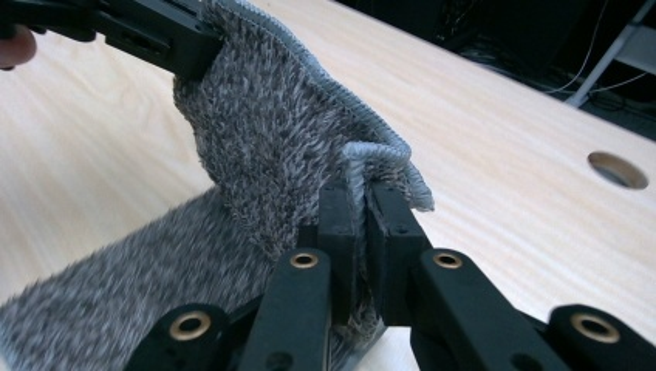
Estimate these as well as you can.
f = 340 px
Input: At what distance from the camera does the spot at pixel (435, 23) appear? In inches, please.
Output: 63 in
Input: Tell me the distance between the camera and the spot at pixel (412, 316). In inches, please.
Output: 3 in
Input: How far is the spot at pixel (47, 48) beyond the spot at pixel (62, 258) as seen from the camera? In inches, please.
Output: 6 in
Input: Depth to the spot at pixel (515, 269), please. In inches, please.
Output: 9 in
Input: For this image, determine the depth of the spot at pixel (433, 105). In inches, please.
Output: 14 in
